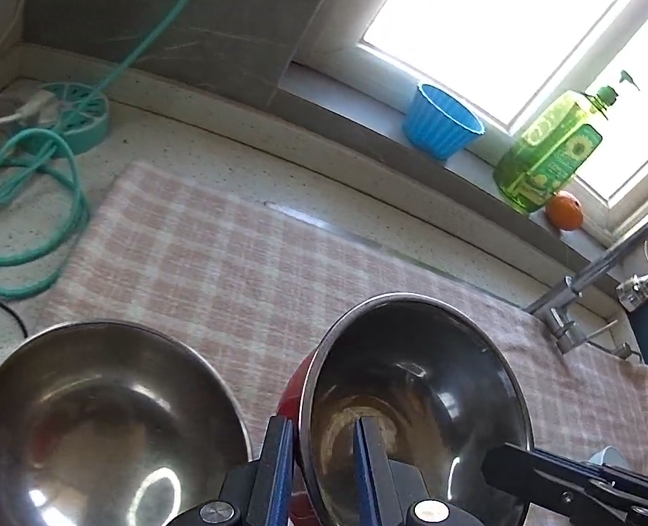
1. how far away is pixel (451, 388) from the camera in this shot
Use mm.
181 mm.
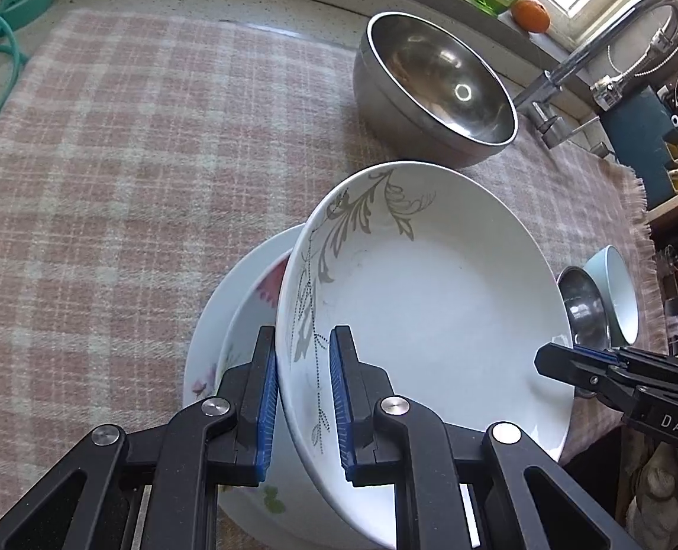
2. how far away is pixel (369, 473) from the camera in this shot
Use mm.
70 mm.
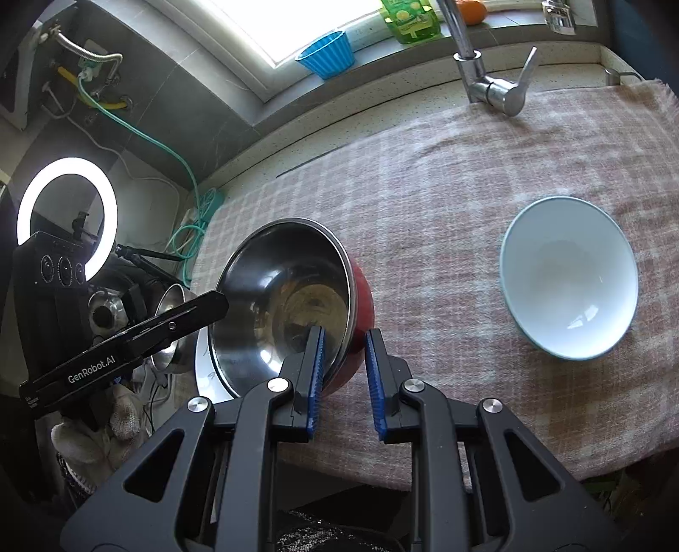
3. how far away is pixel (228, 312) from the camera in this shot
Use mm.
168 mm.
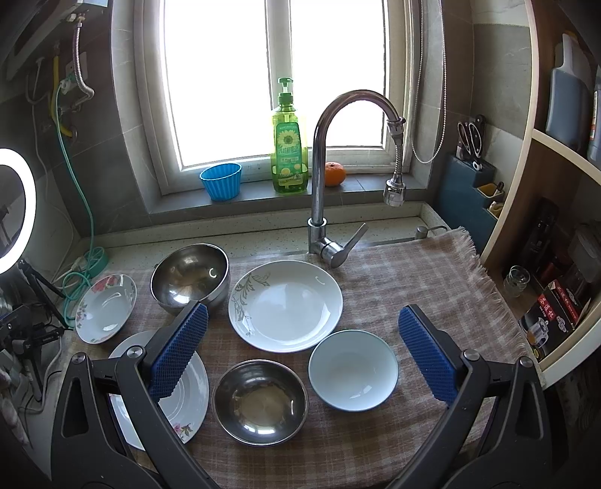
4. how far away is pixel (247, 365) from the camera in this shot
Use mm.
246 mm.
